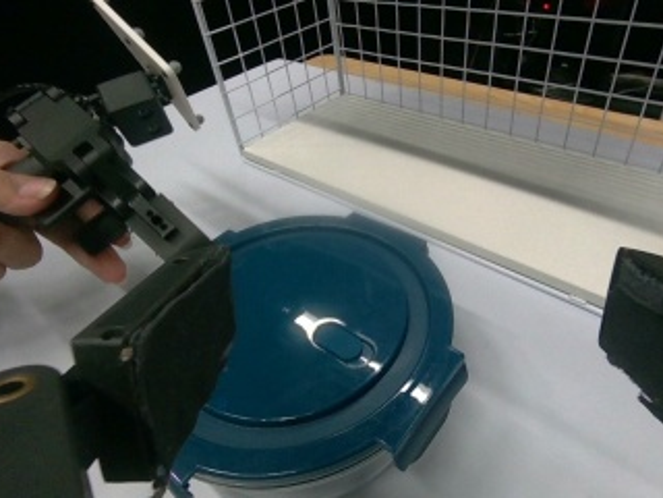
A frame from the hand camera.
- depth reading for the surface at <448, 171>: 14.9 inches
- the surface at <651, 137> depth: 14.8 inches
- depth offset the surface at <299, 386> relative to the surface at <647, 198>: -5.4 inches
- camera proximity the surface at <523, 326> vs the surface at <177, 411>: The surface at <177, 411>
